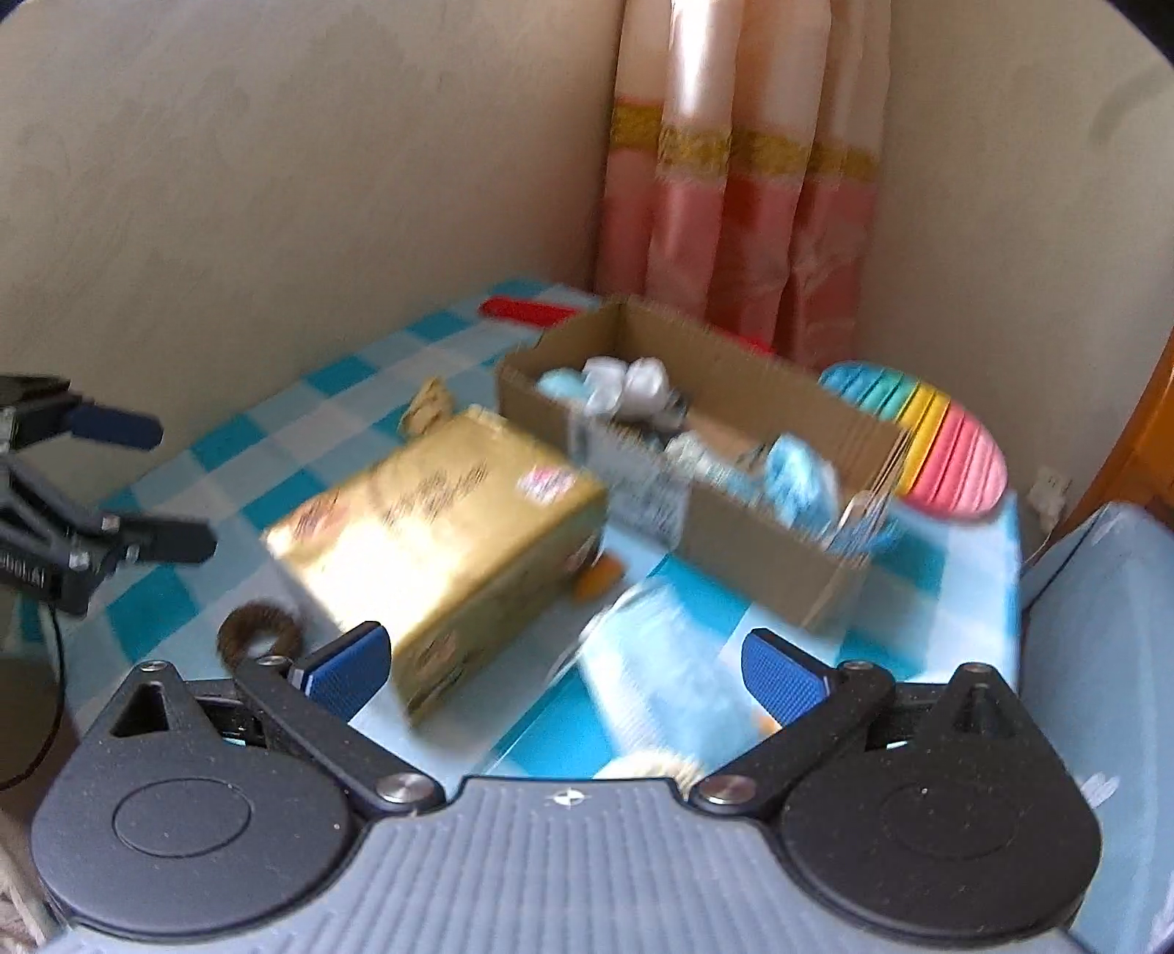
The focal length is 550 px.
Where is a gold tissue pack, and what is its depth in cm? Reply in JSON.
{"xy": [440, 527], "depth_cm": 22.5}
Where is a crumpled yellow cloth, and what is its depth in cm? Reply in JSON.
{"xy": [426, 403], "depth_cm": 35.3}
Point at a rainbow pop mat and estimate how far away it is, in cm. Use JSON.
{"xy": [941, 441], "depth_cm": 40.0}
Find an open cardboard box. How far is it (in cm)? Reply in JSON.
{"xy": [734, 506], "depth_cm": 25.0}
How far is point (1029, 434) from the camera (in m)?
0.83
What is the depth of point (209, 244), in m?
0.29
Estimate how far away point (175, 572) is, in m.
0.27
